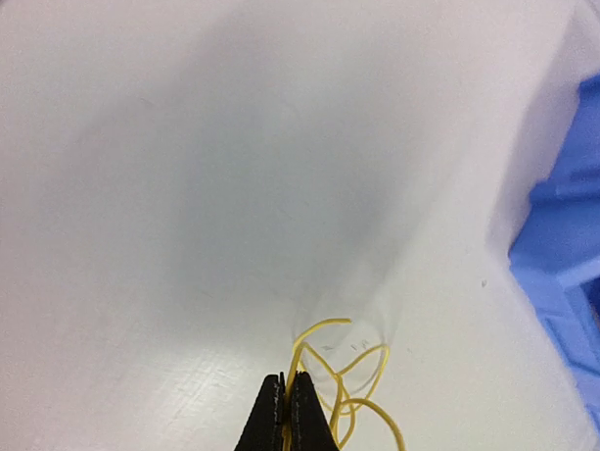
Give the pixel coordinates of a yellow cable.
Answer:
[339, 378]

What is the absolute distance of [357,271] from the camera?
163 mm

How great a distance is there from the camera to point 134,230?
0.140 m

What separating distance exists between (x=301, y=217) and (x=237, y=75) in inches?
2.99

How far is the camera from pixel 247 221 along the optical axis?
0.495 feet

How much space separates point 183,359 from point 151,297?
0.034 meters

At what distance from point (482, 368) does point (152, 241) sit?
0.209 meters

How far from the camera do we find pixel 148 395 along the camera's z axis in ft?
0.463

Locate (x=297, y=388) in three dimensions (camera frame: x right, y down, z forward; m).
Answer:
(0.000, 0.044, 0.084)

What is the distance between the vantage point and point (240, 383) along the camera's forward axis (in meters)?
0.151

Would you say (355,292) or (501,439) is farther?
(501,439)

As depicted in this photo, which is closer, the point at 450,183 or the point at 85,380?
the point at 85,380

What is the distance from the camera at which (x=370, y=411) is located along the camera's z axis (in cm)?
16.6

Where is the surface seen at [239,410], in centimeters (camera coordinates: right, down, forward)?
(-3.0, 9.4, 15.1)

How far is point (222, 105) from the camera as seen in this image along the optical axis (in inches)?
5.82

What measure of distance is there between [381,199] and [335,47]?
0.084 m

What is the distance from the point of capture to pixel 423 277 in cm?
17.1

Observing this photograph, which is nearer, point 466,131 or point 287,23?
point 287,23
